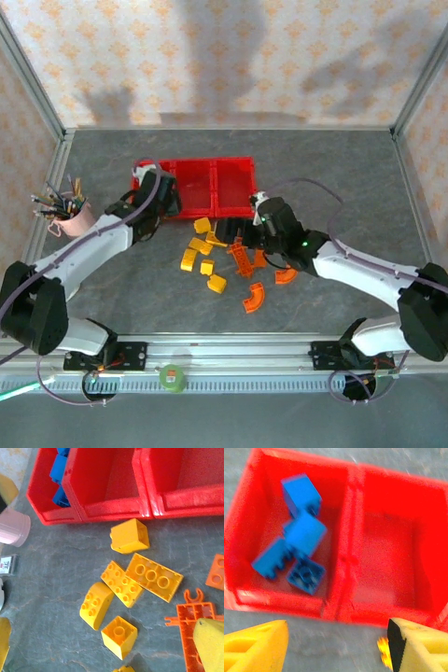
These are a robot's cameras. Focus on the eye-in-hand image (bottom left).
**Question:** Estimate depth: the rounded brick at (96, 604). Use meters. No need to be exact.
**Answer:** 0.25 m

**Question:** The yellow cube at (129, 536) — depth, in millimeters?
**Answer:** 228 mm

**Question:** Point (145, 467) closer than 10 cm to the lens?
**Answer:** no

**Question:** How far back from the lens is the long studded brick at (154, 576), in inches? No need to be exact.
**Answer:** 8 in

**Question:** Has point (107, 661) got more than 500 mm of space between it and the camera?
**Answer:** no

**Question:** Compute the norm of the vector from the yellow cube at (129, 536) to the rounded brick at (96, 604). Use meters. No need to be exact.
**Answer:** 0.10 m

